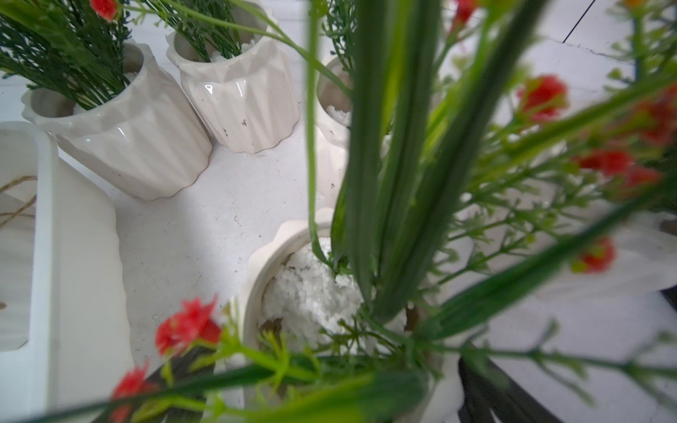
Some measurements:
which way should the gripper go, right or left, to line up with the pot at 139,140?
left
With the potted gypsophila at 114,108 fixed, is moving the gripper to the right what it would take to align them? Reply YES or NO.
NO
